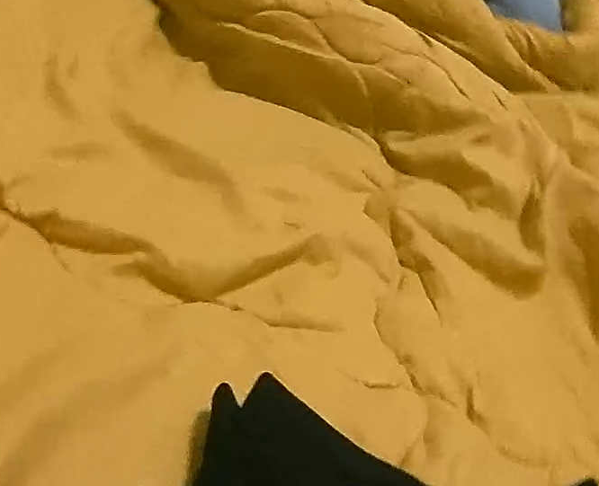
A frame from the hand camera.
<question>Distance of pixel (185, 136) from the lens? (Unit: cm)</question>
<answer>37.6 centimetres</answer>
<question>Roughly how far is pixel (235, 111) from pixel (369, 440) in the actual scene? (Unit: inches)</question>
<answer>9.5 inches</answer>
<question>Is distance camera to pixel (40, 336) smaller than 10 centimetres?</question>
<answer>No</answer>
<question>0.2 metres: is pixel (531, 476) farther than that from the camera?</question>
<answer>Yes</answer>
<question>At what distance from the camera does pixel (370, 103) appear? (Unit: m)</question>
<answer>0.504 metres</answer>
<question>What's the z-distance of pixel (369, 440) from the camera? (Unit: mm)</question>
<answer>272 millimetres</answer>
